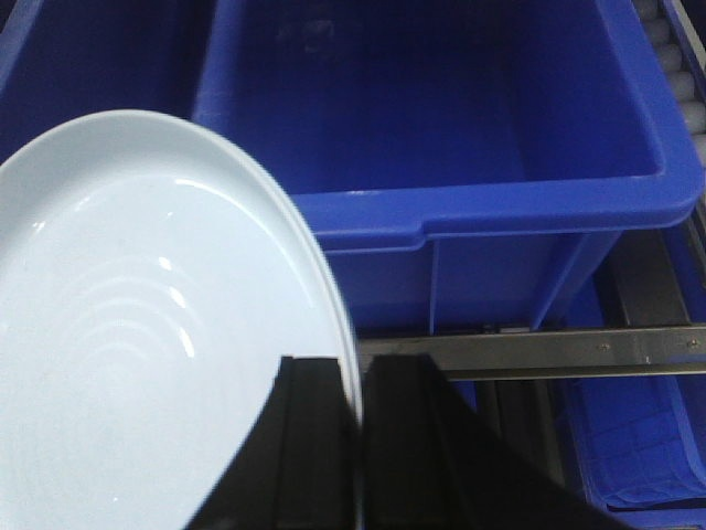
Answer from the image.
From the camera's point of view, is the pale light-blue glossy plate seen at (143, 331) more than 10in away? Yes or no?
No.
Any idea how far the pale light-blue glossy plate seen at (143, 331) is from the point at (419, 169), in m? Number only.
0.348
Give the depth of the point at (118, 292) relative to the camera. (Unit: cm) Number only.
16.3
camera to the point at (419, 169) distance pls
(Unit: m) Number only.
0.472
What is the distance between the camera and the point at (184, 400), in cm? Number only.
15.0
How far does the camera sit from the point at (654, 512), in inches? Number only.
29.2
